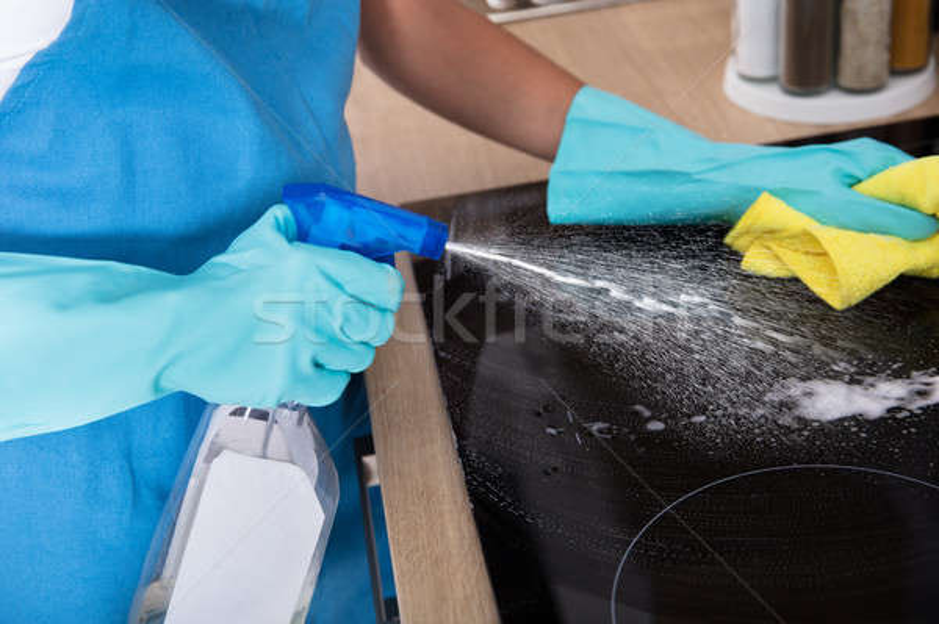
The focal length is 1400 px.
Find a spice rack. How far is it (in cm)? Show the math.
Position in the image: (831, 99)
Opposite edges: (730, 99), (931, 94)
Apparent span = √((931 − 730)² + (99 − 94)²) = 201 px
Real span ≈ 16.8 cm
Depth = focal length × real span ÷ apparent span = 1400 × 16.8 ÷ 201 = 117.0 cm
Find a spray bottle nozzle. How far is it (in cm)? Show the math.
Position in the image: (362, 224)
Opposite edges: (284, 202), (445, 244)
Apparent span = √((445 − 284)² + (244 − 202)²) = 166 px
Real span ≈ 9.6 cm
Depth = focal length × real span ÷ apparent span = 1400 × 9.6 ÷ 166 = 81.0 cm
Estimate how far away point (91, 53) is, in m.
0.804
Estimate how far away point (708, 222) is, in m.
0.953
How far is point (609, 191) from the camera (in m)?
0.952
